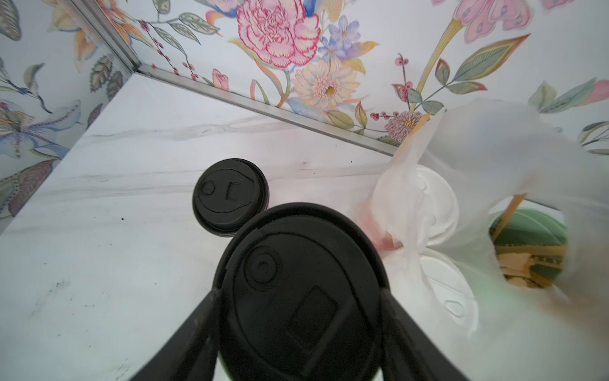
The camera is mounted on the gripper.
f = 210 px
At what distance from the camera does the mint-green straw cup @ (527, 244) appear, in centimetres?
26.7
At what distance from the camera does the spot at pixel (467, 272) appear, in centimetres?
19.7
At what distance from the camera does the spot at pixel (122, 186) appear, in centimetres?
44.0
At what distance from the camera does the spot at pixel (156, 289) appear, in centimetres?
36.9
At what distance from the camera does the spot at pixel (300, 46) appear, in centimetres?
38.0
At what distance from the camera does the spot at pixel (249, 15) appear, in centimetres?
36.8
